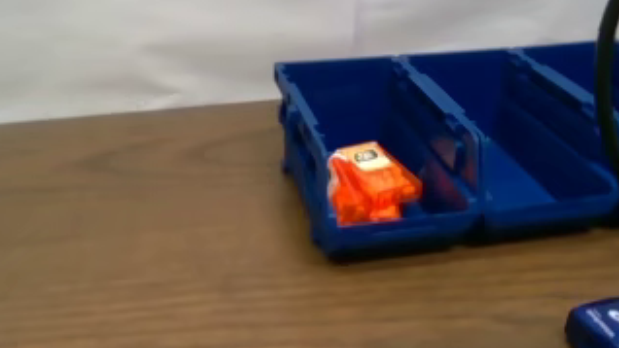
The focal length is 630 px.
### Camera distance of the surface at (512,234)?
42.6 centimetres

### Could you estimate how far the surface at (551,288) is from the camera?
38.5 centimetres

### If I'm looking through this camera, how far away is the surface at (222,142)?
54.9 centimetres

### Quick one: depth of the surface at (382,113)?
51.0 centimetres

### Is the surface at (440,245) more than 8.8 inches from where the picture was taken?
yes

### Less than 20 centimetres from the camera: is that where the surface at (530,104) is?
no

